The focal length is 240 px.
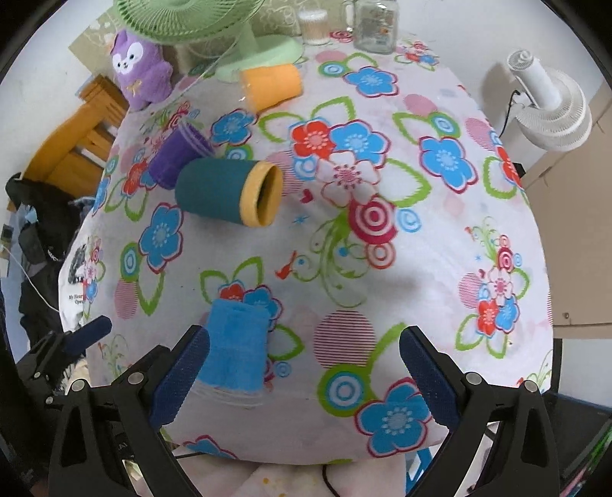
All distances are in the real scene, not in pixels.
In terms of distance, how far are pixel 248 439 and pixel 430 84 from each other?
555 millimetres

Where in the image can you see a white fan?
(551,111)

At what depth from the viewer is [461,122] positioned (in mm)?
239

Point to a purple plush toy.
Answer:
(140,65)

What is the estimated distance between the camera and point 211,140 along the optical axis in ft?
0.947

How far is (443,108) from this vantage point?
24.7cm

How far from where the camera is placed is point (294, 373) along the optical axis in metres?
0.211

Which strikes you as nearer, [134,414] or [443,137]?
[134,414]

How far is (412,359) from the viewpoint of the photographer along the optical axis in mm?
99

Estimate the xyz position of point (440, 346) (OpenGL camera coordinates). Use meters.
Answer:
(0.134, -0.084, -0.194)

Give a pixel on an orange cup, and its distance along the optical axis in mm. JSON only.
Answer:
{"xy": [272, 86], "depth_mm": 239}

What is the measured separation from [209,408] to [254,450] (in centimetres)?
7.1

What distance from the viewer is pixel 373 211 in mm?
232

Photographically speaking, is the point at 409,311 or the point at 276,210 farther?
the point at 276,210

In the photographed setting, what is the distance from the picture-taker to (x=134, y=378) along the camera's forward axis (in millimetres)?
62

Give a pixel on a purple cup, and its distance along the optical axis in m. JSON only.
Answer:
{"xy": [178, 153], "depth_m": 0.223}

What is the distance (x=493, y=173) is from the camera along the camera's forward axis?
0.218 meters

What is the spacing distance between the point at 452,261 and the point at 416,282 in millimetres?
48

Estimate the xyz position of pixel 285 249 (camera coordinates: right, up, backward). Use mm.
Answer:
(-18, 12, -238)

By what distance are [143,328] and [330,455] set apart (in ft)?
0.894

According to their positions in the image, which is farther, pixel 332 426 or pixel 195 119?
pixel 195 119
